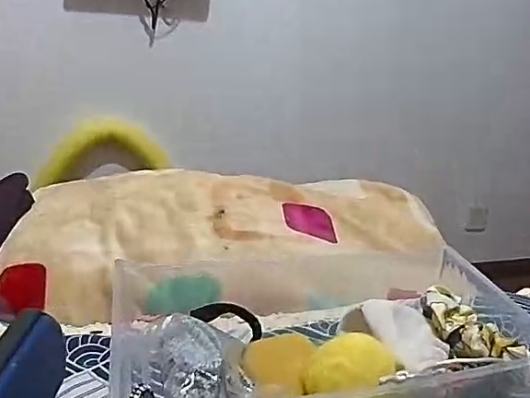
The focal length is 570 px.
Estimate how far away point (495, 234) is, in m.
2.063
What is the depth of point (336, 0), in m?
1.648
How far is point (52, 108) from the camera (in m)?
1.502
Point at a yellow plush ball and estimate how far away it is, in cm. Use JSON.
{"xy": [347, 363], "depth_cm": 27.4}
